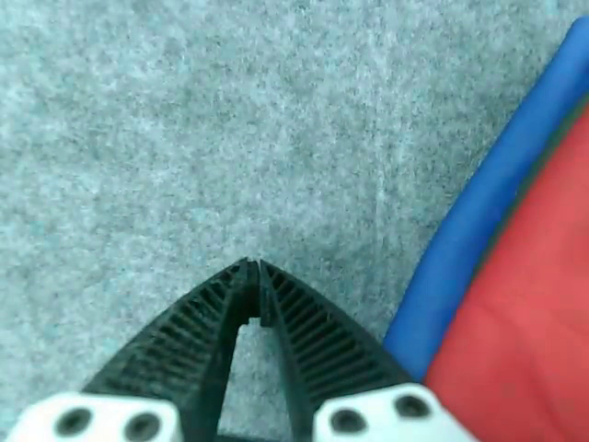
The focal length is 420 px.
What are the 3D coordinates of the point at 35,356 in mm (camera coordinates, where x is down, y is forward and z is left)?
(45, 132, 80)

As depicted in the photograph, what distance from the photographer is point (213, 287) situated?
0.113 metres

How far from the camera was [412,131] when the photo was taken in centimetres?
14.1

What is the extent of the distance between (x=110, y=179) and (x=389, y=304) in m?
0.100

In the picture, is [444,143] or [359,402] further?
[444,143]

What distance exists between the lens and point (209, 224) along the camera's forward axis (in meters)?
0.137

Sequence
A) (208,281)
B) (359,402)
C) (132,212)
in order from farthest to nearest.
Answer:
1. (132,212)
2. (208,281)
3. (359,402)

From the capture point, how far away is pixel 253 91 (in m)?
0.140

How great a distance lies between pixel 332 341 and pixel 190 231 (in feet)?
0.207

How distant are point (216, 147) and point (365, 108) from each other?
0.169 feet

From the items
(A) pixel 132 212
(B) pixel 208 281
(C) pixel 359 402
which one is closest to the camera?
(C) pixel 359 402

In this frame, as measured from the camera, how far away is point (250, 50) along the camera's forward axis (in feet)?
0.462

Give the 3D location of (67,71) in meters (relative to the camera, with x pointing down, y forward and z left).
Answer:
(-0.047, 0.138, 0.073)

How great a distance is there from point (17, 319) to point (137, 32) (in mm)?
101

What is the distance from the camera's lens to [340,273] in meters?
0.137

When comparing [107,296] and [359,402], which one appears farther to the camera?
[107,296]

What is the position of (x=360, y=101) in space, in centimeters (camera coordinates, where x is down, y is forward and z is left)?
(-3.8, 14.1, -2.4)

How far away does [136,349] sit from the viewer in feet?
0.296

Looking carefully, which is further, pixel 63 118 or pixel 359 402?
pixel 63 118

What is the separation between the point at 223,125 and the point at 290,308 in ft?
0.218

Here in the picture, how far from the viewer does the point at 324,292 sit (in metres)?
0.136

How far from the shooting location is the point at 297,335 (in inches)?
3.84

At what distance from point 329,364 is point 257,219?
0.060m
